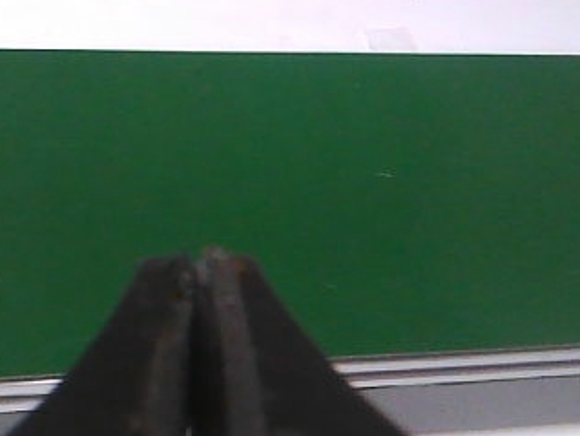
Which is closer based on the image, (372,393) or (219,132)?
(219,132)

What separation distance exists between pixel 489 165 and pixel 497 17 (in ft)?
0.682

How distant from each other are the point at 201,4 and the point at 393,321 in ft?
0.835

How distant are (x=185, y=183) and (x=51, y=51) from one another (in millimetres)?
86

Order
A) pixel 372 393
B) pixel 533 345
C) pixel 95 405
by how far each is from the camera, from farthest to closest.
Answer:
pixel 372 393 → pixel 533 345 → pixel 95 405

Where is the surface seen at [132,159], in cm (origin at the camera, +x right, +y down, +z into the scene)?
(-6.1, -2.2, 34.4)

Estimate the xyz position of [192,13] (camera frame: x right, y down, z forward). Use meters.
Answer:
(-0.055, -0.117, 0.501)

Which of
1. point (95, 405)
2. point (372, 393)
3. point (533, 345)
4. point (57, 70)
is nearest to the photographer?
point (95, 405)

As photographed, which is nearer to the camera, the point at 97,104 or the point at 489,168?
the point at 97,104

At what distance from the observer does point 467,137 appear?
393mm

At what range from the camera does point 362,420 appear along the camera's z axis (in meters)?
0.082

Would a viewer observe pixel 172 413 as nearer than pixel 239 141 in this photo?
Yes

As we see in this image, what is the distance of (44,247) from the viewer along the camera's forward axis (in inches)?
12.28

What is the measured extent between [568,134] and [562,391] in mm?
110

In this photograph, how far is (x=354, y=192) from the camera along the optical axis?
36.0cm

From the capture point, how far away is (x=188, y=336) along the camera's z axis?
103mm

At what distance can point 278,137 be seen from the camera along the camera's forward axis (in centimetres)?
36.8

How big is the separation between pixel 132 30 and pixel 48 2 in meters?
0.050

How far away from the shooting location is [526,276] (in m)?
0.354

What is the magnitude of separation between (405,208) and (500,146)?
60mm

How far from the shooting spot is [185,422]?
0.306 ft

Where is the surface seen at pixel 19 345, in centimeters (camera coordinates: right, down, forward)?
(-8.7, 4.1, 28.9)

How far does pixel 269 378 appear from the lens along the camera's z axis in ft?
0.287
